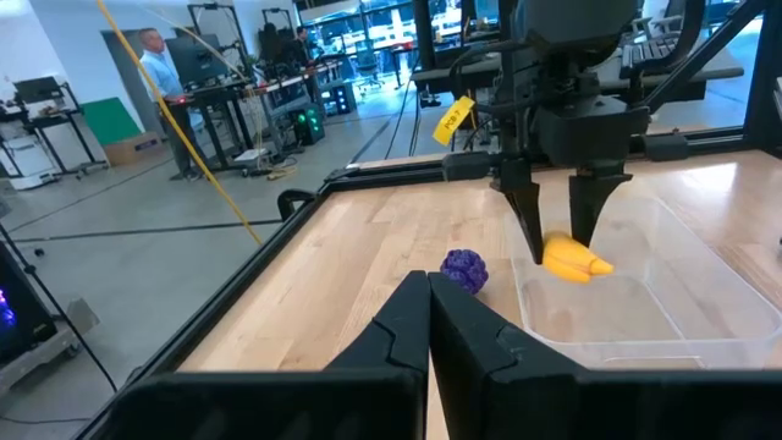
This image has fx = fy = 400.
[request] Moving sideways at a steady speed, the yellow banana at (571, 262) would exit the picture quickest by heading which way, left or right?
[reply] Right.
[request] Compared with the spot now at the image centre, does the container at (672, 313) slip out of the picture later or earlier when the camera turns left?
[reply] Earlier.
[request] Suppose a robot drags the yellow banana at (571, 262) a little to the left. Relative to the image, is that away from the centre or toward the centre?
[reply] Toward the centre.
